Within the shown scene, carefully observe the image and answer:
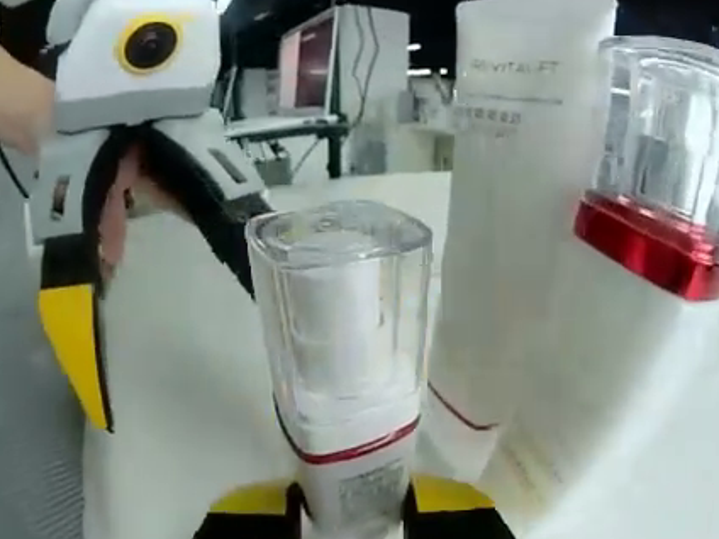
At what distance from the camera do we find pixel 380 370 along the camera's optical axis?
2.49 inches

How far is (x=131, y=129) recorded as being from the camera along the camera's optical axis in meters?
0.137

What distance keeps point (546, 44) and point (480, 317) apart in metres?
0.090

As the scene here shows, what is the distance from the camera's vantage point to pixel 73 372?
85 mm

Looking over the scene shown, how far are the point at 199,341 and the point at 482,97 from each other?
8.85 inches

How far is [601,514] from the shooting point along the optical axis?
10.8cm

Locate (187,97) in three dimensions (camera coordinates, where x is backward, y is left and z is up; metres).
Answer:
(-0.141, 0.079, 0.084)

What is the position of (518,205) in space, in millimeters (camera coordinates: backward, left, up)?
(-96, -46, 20)

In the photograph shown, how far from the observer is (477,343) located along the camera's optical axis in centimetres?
11.7

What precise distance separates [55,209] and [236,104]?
65.04 inches

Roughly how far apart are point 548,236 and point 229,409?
6.76 inches

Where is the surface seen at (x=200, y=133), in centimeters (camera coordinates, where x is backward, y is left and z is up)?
(-15.6, 7.6, 6.9)

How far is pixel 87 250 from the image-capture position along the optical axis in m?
0.102

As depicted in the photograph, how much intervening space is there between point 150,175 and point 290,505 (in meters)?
0.164

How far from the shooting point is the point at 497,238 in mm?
104

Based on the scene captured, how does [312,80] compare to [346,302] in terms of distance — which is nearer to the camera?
[346,302]

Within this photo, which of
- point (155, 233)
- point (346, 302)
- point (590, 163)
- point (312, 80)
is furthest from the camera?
point (312, 80)

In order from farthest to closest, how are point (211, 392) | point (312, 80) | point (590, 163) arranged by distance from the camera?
point (312, 80)
point (211, 392)
point (590, 163)

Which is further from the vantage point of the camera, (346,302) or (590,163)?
(590,163)

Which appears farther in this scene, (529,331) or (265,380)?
(265,380)

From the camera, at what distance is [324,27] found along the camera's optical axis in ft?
2.088

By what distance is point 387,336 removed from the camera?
0.204ft

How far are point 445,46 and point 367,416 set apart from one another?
573.0 cm
